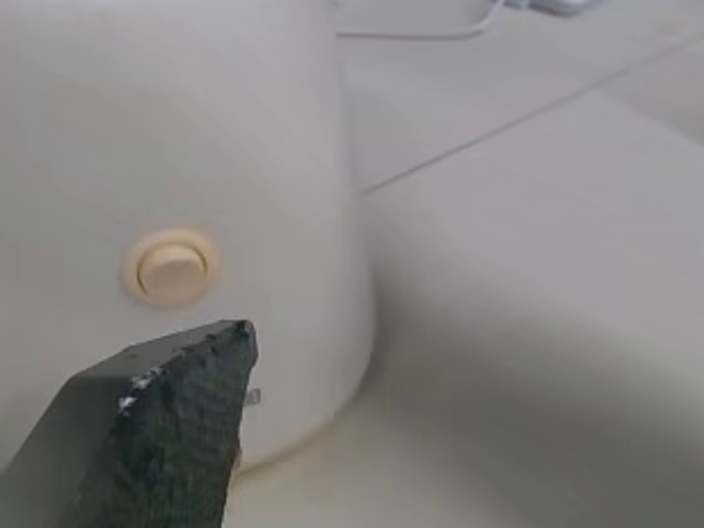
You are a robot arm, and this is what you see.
| depth at the spot at pixel 108,515 | 6.5 cm |
| greater camera distance (the spot at pixel 451,332, the spot at pixel 353,460) | the spot at pixel 451,332 |
| sensor-to-spot at pixel 616,467 distance | 26.9 cm |
| deeper object, the spot at pixel 504,168 vs the spot at pixel 206,508 | the spot at pixel 504,168 |
| distance between the spot at pixel 504,168 and the spot at pixel 108,515 | 36.1 cm |
| the spot at pixel 353,460 ↔ the spot at pixel 206,508 distance | 19.3 cm |
| Euclidean distance the spot at pixel 451,332 to the spot at pixel 616,467 | 7.9 cm |
